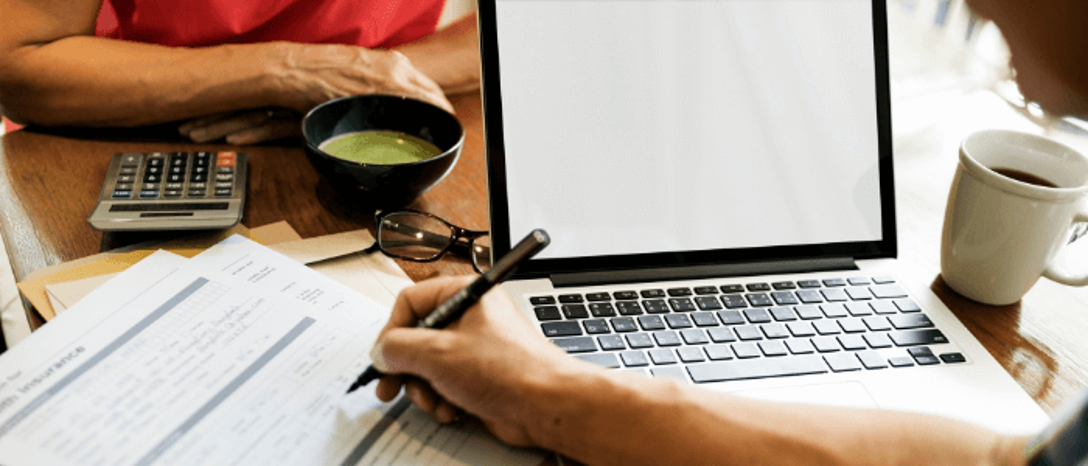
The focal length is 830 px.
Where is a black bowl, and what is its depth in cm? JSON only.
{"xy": [384, 120], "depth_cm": 69.6}
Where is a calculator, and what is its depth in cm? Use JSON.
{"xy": [171, 191], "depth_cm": 61.2}
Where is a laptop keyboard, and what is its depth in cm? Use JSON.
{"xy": [746, 330], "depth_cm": 52.8}
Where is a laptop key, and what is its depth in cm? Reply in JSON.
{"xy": [756, 368], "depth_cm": 49.8}
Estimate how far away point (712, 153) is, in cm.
57.8
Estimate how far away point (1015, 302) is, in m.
0.603
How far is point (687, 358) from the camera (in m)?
0.502
